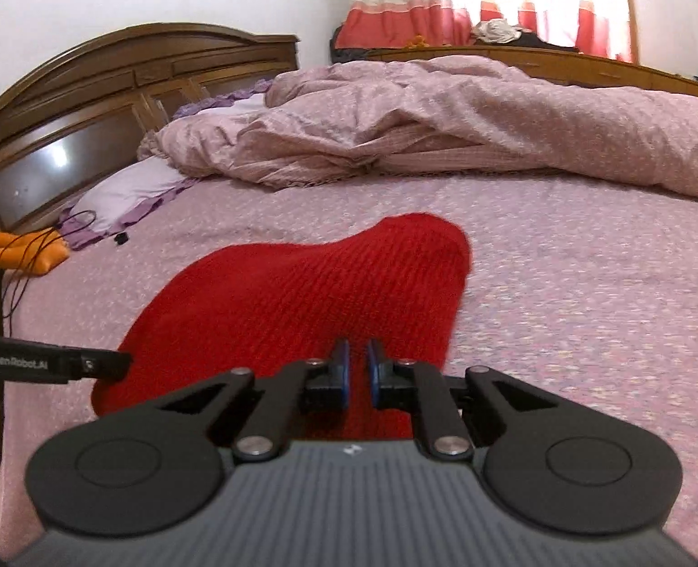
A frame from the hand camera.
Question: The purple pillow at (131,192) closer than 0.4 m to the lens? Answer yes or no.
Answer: No

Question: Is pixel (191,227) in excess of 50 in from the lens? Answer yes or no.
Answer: No

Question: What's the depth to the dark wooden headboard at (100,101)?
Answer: It's about 865 mm away.

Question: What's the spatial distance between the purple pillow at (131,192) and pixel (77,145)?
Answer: Looks like 458 mm.

